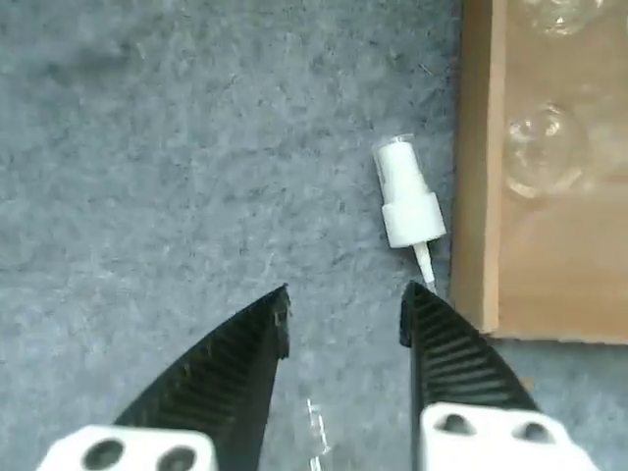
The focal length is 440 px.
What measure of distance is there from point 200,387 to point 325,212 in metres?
0.109

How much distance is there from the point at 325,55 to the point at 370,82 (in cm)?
2.2

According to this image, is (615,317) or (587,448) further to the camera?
(587,448)

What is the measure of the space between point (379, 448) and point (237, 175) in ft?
0.447

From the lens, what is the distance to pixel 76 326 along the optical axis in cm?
19.6

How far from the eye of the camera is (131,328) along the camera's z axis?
19.6 cm

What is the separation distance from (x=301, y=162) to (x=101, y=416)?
14.5 centimetres

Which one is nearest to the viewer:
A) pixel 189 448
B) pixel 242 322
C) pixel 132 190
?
pixel 189 448

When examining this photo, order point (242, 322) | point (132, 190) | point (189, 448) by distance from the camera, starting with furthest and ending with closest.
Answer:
point (132, 190) > point (242, 322) > point (189, 448)

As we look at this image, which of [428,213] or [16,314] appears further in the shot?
[16,314]

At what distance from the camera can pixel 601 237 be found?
18.5 centimetres

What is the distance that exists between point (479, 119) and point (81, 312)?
18.0 cm

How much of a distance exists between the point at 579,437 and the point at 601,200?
0.105m

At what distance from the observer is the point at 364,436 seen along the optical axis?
0.653ft

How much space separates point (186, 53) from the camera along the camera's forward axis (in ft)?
0.600

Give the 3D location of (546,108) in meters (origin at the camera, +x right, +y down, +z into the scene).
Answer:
(0.094, -0.051, 0.180)

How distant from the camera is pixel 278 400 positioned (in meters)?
0.198

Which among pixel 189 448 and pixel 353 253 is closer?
pixel 189 448

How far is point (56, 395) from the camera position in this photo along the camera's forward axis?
200 mm

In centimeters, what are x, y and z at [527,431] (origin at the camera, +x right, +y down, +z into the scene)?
(3.7, 3.4, 7.7)

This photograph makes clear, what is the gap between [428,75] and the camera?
0.182 metres

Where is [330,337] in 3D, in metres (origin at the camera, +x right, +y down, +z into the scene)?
(0.007, 0.044, 0.194)

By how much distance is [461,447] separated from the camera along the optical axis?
0.071 metres
